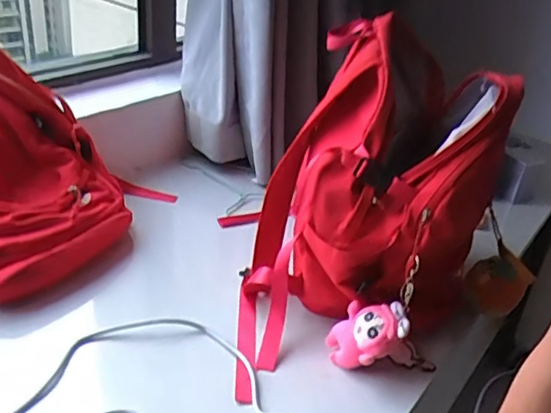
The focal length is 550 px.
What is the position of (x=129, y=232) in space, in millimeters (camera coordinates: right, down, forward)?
(-262, 46, 996)

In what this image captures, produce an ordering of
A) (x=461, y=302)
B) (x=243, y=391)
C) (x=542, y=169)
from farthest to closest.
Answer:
1. (x=542, y=169)
2. (x=461, y=302)
3. (x=243, y=391)

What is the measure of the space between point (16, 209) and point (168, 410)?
1.279ft

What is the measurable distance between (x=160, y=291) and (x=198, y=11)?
1.832 ft

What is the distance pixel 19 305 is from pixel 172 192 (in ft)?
1.192

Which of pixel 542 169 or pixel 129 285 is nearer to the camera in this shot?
pixel 129 285

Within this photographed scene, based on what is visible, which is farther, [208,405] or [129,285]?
[129,285]

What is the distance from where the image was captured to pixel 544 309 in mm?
1267

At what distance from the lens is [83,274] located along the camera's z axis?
90.5 centimetres

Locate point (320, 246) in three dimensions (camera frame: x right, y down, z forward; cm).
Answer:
(6.1, 5.3, 74.6)

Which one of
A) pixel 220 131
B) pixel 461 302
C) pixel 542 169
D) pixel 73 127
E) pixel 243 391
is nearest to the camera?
pixel 243 391

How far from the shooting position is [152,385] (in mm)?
740

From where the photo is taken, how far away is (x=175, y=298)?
1.055 meters

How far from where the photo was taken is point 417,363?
78.4cm

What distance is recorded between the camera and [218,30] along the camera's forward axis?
1064 mm

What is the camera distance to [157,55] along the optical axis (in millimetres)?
1236

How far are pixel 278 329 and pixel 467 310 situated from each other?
11.71 inches

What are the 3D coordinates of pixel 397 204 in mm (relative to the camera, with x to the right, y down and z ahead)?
(158, -2, 715)

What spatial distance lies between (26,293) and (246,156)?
1.744 feet

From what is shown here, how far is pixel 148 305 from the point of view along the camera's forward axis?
1027 millimetres

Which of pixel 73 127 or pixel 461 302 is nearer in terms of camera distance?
pixel 461 302

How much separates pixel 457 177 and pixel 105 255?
584mm

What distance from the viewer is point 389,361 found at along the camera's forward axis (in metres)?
0.760
